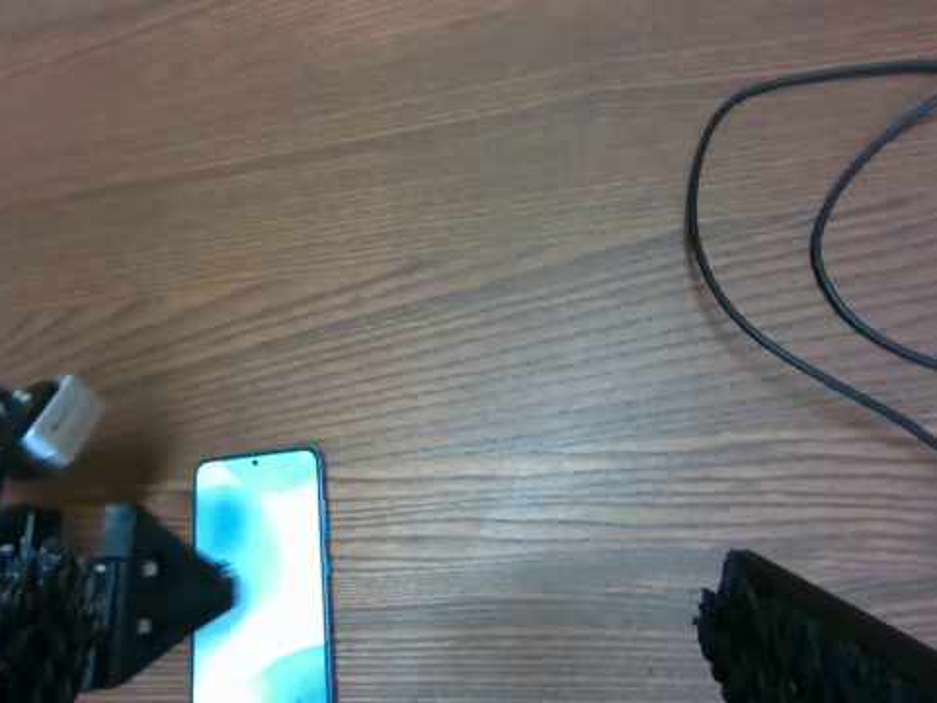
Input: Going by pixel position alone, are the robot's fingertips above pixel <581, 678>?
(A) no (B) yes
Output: B
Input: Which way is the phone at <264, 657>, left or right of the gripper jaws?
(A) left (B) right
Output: A
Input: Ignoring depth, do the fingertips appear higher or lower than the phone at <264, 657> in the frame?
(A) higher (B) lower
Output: A
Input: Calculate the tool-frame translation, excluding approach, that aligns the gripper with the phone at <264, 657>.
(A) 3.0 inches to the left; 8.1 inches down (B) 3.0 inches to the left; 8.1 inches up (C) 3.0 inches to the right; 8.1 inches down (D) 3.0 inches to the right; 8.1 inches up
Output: A
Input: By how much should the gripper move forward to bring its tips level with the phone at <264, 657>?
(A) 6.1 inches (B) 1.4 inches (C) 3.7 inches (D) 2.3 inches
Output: A
